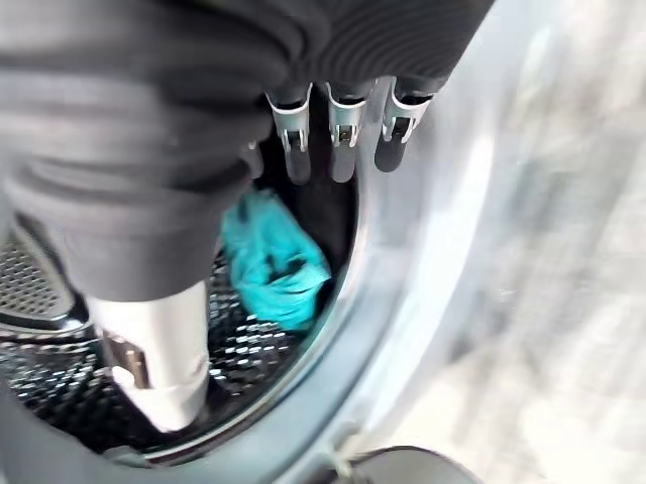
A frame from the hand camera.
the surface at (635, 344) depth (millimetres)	389
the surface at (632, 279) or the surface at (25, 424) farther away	surface at (632, 279)
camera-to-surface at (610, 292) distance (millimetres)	398
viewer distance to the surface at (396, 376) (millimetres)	352
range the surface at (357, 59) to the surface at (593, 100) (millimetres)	477
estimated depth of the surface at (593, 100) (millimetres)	380
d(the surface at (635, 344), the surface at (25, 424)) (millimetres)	585
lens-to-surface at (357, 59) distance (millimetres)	73
